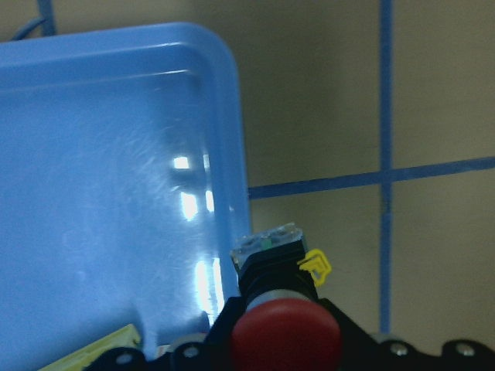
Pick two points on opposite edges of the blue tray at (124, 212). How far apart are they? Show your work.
Physical span ≈ 21.2 cm
Opposite edges: (105, 31), (127, 323)
Span in the image = sqrt((127 - 105)^2 + (323 - 31)^2) = 293 px
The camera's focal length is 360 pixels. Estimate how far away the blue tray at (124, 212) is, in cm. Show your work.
Distance = focal length * physical span / span in the image = 360 * 21.2 / 293 = 26.0 cm
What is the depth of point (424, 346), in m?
0.326
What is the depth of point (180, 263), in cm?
27.8
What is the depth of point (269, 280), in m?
0.140
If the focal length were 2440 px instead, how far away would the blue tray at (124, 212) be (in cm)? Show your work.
Distance = focal length * physical span / span in the image = 2440 * 21.2 / 293 = 176.5 cm
